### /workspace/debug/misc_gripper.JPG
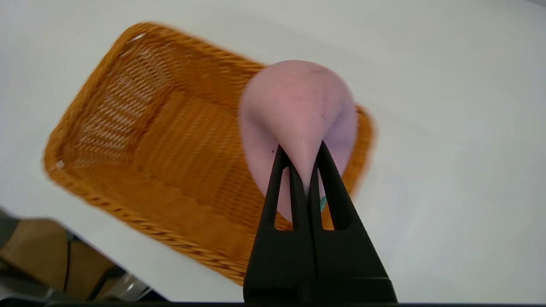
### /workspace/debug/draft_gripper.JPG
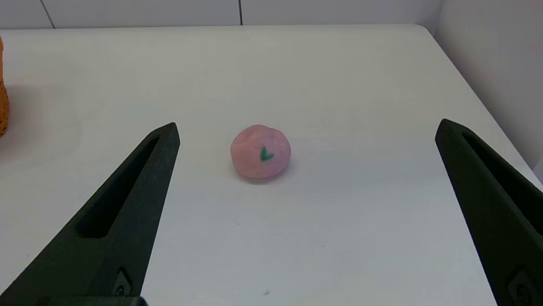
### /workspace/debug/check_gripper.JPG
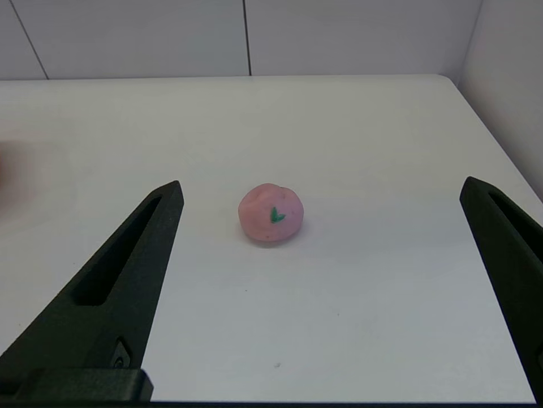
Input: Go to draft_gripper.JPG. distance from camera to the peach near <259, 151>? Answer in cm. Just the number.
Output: 32.6
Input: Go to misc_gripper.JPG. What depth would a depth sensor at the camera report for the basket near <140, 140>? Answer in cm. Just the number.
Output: 35.3
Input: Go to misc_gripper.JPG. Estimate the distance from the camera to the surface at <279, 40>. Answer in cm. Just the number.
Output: 39.4
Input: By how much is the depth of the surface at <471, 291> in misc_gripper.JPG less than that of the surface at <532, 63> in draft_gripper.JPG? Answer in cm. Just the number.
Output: 10.9
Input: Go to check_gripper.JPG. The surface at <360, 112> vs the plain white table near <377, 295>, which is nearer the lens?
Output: plain white table near <377, 295>
